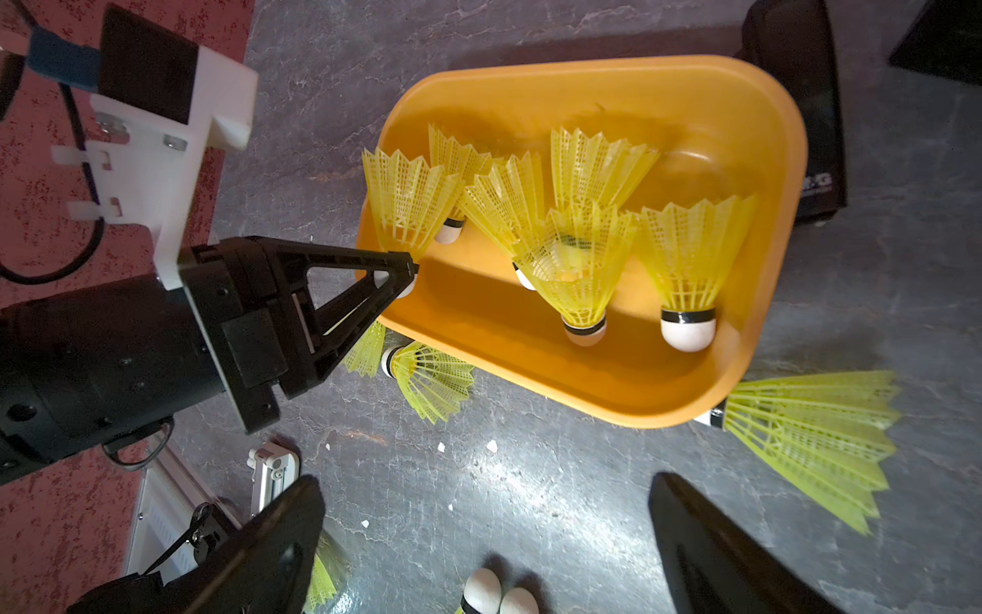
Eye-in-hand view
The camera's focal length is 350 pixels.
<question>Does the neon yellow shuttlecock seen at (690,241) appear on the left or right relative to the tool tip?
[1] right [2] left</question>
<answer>[1]</answer>
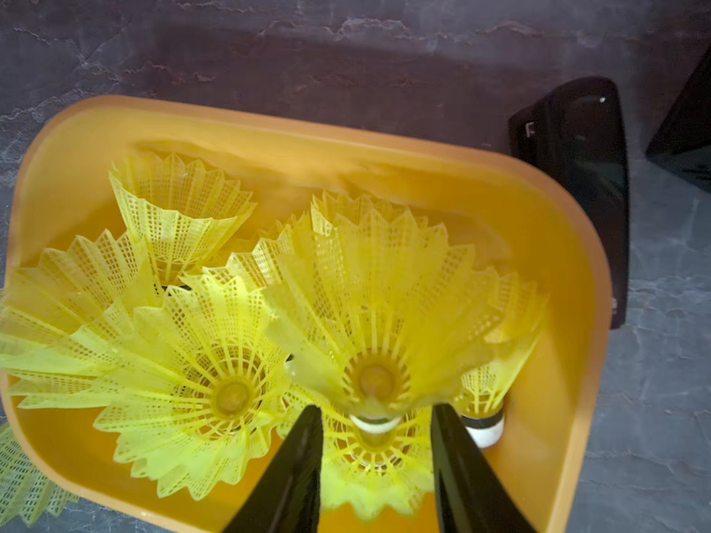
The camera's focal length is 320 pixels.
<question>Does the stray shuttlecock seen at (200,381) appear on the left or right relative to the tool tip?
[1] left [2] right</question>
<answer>[1]</answer>
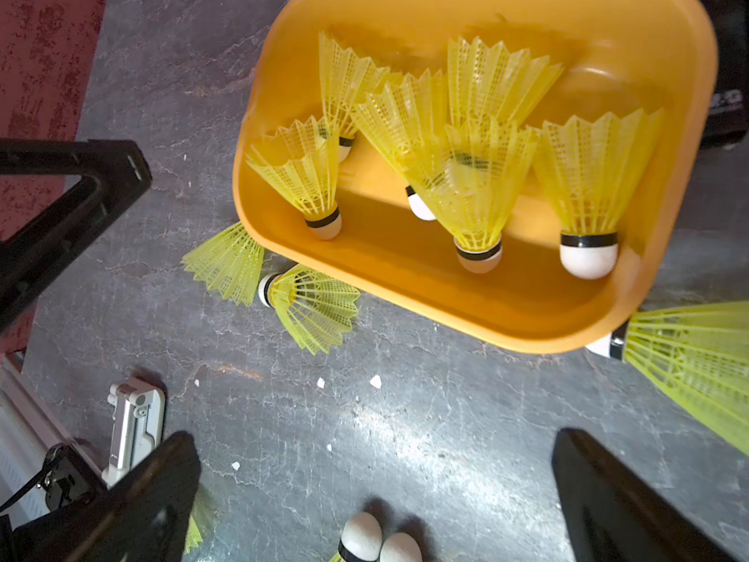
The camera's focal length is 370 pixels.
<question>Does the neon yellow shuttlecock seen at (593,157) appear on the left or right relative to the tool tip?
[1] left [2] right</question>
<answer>[2]</answer>
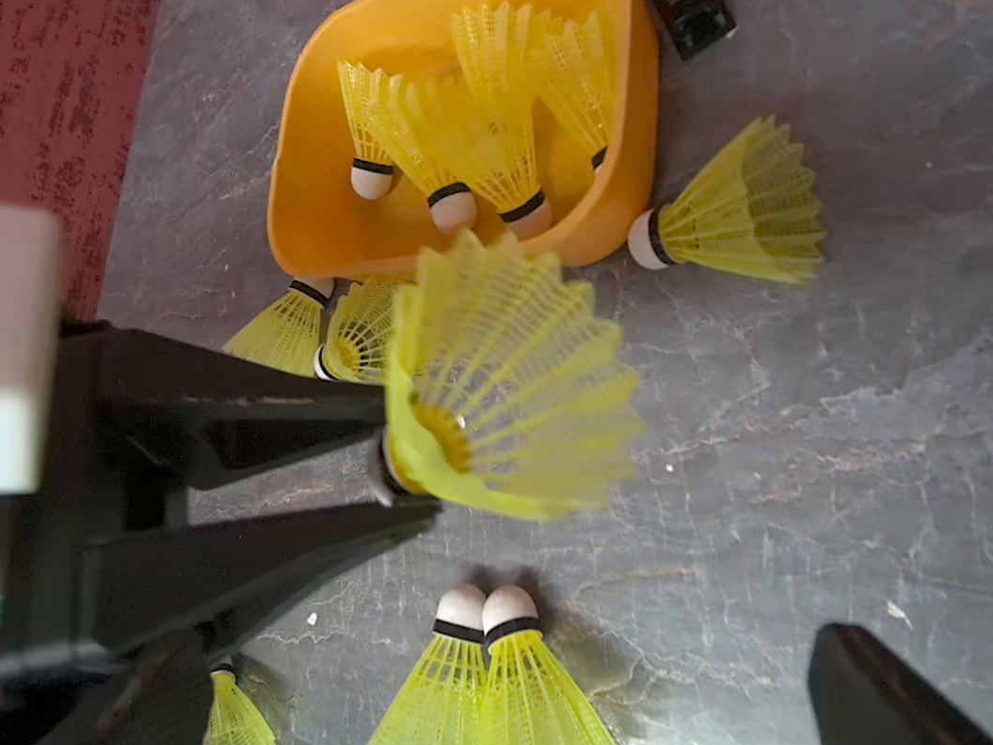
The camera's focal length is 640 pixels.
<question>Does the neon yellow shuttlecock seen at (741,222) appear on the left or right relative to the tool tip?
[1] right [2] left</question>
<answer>[1]</answer>
